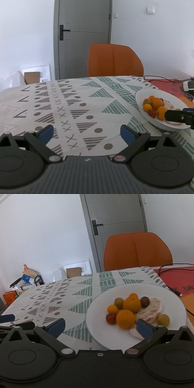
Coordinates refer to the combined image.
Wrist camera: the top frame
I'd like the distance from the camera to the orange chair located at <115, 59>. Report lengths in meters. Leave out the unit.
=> 0.807
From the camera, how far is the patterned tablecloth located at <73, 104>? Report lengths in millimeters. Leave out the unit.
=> 296
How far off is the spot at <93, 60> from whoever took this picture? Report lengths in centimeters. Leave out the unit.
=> 68.4
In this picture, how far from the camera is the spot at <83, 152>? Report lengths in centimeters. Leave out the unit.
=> 18.2
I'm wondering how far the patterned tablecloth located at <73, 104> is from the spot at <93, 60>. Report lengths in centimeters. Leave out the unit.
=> 46.4
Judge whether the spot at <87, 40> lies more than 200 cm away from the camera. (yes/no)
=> No
